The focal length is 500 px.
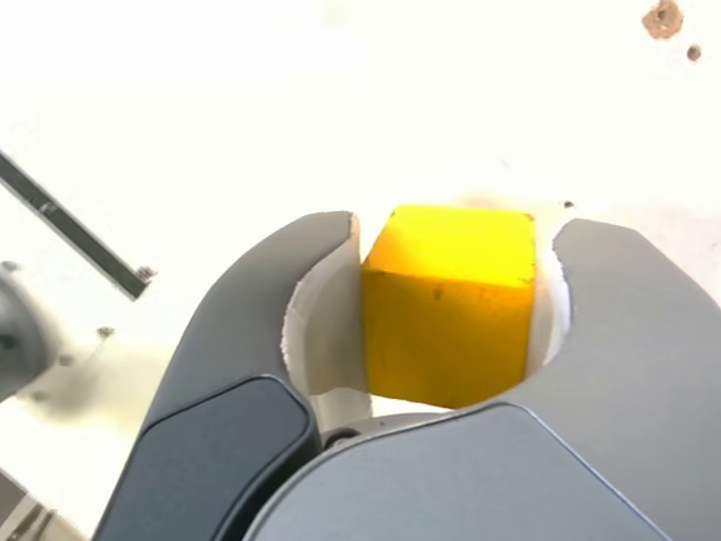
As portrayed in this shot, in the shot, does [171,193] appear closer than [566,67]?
No

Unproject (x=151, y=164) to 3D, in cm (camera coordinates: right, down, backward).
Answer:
(-9.9, -5.0, -23.4)

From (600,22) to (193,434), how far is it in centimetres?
16.7

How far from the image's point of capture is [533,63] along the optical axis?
167 mm

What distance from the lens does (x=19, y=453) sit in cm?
40.2

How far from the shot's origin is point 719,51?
151 millimetres

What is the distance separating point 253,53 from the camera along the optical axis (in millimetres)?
194

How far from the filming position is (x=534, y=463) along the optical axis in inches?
2.20

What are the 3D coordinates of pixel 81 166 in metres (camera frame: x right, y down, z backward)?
(-0.140, -0.052, -0.247)

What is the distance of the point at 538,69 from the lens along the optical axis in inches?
6.61

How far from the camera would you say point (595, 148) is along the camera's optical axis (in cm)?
17.4

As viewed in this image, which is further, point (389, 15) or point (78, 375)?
point (78, 375)

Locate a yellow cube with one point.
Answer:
(449,302)

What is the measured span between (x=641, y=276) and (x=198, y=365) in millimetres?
72

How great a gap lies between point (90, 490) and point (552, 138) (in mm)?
424

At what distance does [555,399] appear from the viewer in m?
0.063

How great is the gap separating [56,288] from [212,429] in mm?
280

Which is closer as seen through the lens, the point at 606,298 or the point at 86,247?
the point at 606,298
